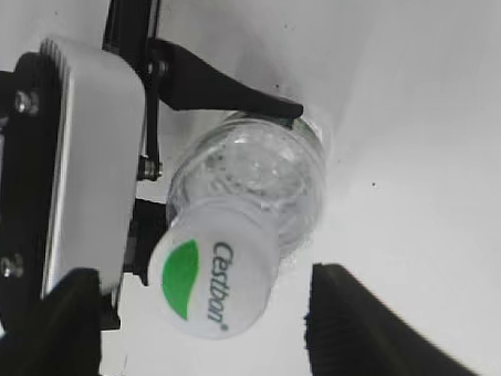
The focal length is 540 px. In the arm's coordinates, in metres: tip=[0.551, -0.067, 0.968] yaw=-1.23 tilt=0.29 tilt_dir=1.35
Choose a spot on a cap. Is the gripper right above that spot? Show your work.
Cap: pixel (210, 280)
Going straight down, the gripper lands at: (217, 281)
Gap right in the image: about -0.001 m
Gap up in the image: about -0.001 m
Image right, in the arm's axes = (cos(yaw), sin(yaw)) = (cos(-1.23), sin(-1.23)) = (0.334, -0.942)
Image up, in the arm's axes = (-sin(yaw), cos(yaw)) = (0.942, 0.334)
Move = gap right * image right + gap up * image up = -0.001 * (0.334, -0.942) + (-0.001) * (0.942, 0.334) = (-0.001, 0.001) m
Goal = tip + move = (0.551, -0.067) + (-0.001, 0.001) = (0.550, -0.066) m
Length of the move = sqrt((-0.001)^2 + 0.001^2) = 0.001 m
Lined up (within 0.02 m)? 0.001 < 0.02, so yes
